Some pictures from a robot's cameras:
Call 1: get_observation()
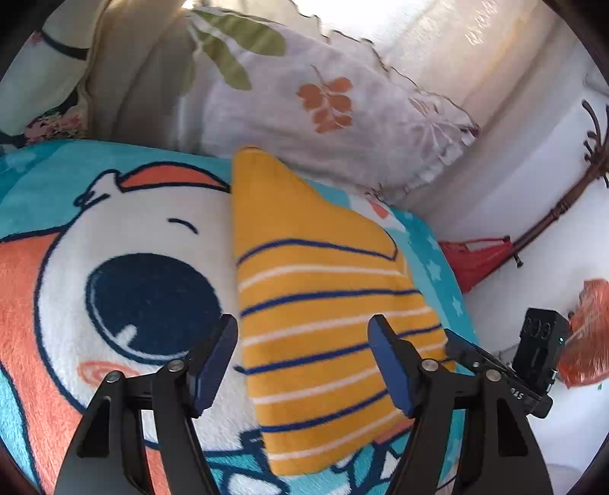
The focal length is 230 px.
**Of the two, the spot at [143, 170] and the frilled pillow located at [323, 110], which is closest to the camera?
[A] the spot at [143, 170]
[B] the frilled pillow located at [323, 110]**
A

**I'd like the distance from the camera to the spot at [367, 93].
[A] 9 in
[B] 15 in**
A

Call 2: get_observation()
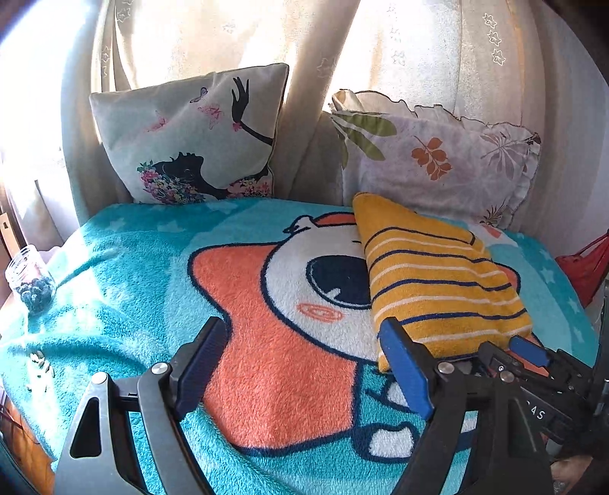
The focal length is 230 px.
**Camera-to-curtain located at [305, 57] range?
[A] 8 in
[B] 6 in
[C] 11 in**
C

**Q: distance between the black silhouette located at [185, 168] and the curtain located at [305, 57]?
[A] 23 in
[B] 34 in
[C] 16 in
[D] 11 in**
D

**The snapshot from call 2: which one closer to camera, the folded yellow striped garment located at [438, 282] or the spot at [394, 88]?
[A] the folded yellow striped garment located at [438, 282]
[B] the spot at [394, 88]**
A

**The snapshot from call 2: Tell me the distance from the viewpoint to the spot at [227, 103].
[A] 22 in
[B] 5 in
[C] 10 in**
C

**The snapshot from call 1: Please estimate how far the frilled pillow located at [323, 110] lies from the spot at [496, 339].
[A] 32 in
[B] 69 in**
A

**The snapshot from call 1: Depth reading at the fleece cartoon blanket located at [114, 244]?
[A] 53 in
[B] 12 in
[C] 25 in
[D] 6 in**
D

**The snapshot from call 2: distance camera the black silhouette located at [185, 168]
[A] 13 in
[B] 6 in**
A

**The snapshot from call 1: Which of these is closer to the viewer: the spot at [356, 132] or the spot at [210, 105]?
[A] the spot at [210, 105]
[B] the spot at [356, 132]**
A

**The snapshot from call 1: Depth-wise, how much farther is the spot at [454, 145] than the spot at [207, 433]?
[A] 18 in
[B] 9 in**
B

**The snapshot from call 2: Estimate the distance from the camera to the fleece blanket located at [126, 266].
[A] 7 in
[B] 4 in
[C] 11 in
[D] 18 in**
C

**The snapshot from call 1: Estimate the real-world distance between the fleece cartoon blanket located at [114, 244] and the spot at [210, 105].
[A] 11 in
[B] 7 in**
B

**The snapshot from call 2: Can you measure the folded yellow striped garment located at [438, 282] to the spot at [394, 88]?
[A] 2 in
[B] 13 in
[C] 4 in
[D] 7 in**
B

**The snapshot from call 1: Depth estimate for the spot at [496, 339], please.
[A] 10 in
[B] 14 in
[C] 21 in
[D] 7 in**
C

